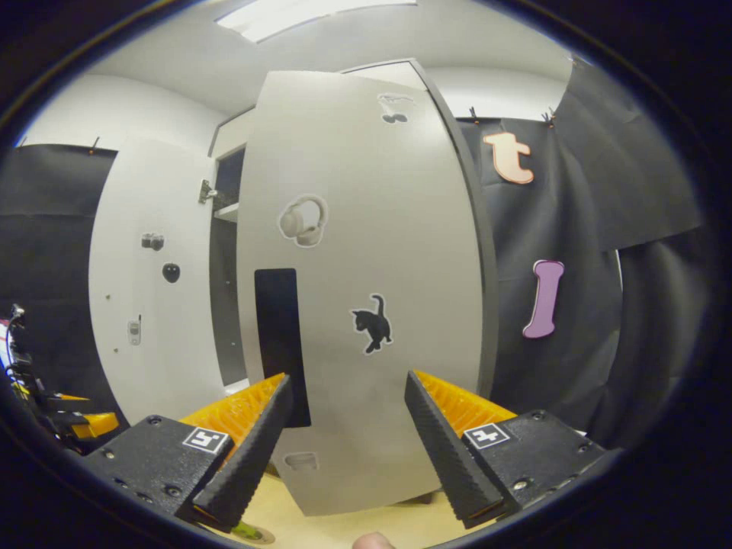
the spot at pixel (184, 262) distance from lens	15 inches
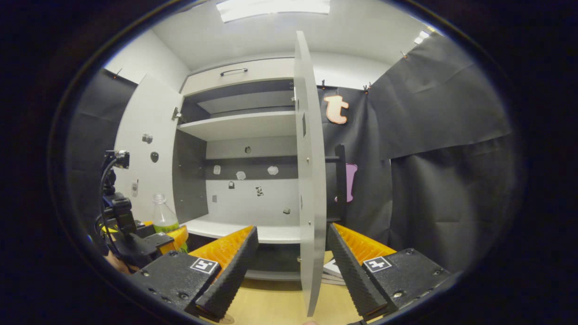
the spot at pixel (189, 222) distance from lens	20 inches
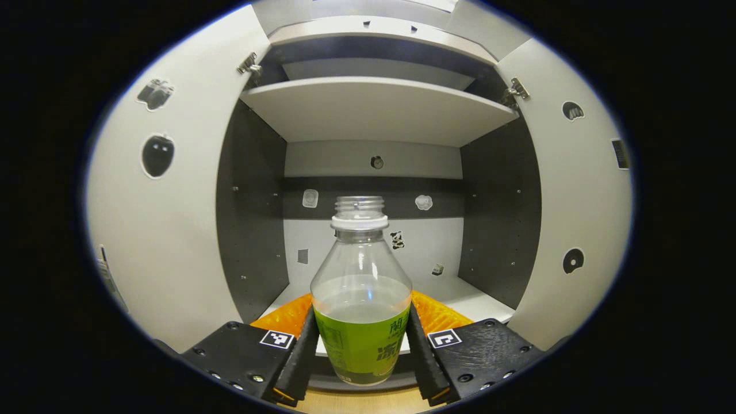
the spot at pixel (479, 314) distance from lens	10 inches
